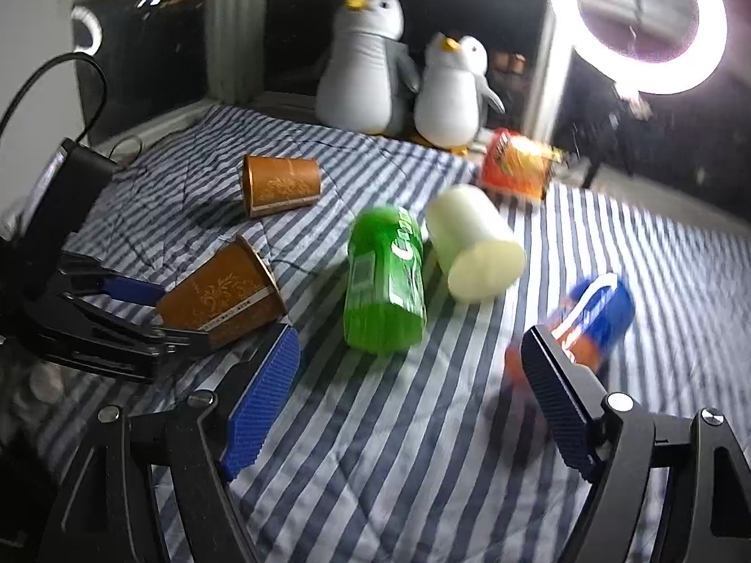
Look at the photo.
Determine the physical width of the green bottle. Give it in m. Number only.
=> 0.055
